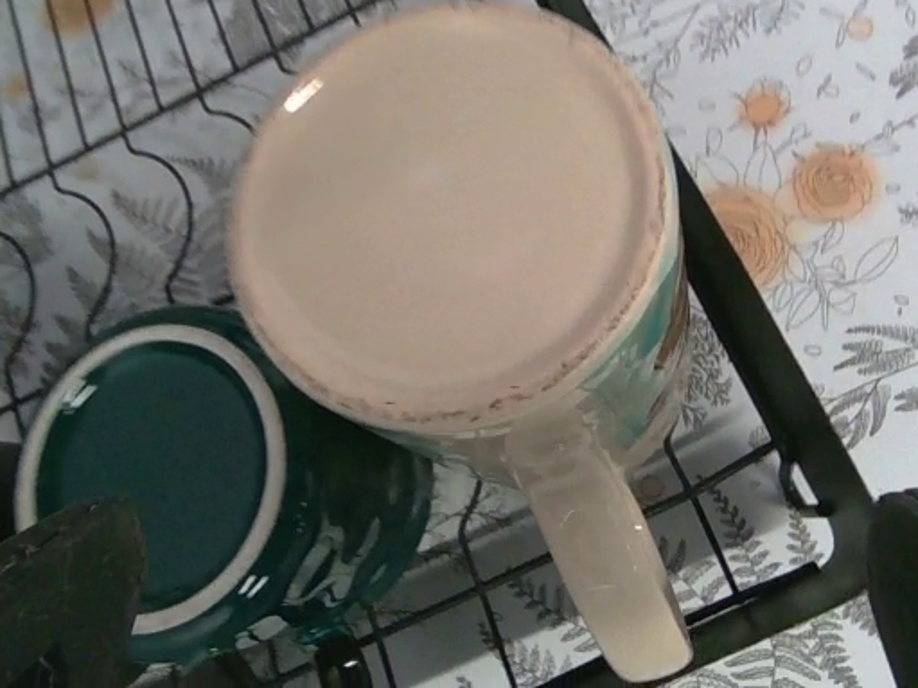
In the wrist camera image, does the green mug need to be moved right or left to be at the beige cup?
right
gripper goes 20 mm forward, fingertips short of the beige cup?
yes
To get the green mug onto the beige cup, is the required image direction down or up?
up
